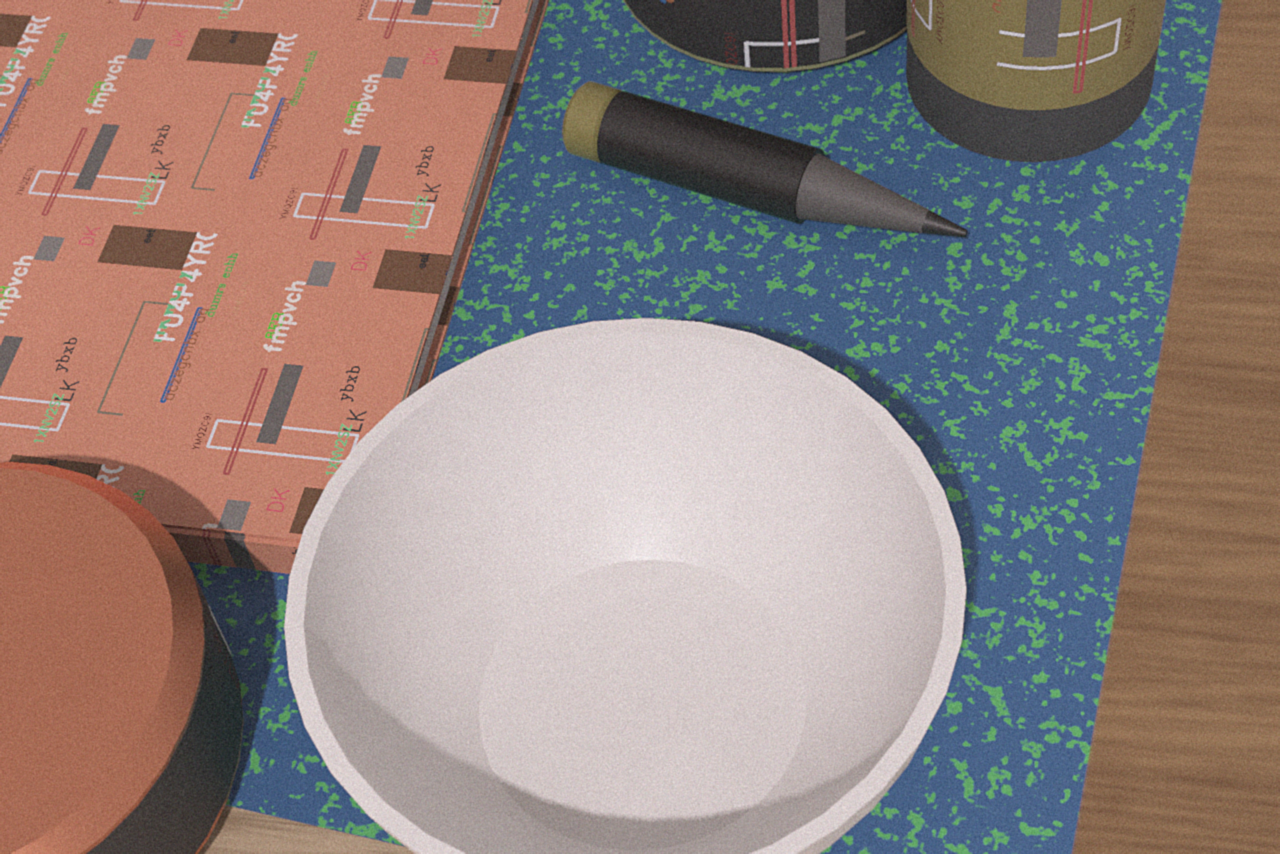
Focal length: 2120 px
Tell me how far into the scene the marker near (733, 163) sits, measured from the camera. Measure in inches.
around 16.5 inches
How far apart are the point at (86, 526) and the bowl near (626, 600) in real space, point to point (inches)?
around 3.7 inches
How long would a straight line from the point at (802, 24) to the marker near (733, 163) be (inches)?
around 1.5 inches
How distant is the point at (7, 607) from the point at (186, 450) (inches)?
around 2.2 inches
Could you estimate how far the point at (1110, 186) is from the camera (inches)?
around 16.7 inches
